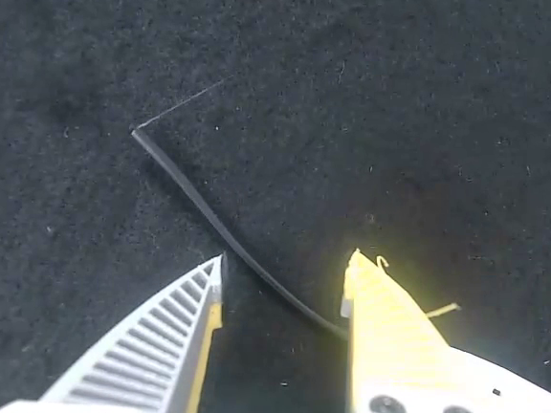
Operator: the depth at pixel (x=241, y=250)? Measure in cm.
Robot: 15.5 cm
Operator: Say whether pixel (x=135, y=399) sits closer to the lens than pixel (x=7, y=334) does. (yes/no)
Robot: Yes
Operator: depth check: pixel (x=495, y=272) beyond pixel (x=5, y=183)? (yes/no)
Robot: Yes
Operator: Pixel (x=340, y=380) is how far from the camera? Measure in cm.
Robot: 15.6 cm
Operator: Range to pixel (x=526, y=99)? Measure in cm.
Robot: 19.2 cm
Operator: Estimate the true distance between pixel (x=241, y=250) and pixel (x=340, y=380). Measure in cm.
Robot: 5.8 cm
